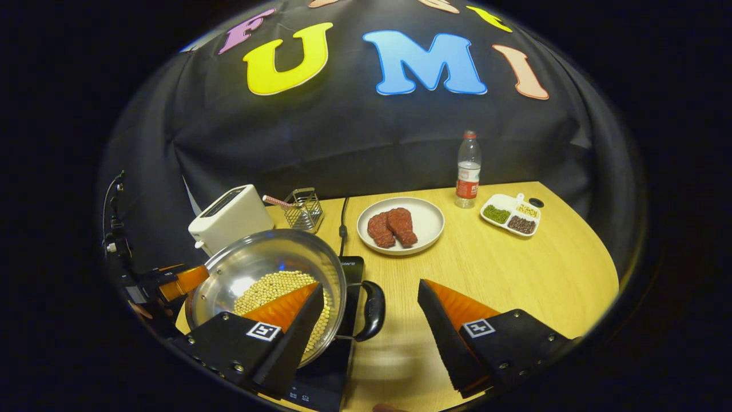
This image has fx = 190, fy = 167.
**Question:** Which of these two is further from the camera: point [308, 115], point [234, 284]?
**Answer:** point [308, 115]

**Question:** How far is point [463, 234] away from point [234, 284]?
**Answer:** about 19.0 in

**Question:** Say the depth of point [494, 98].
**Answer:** about 14.1 in

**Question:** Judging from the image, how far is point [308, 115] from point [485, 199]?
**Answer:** about 23.6 in

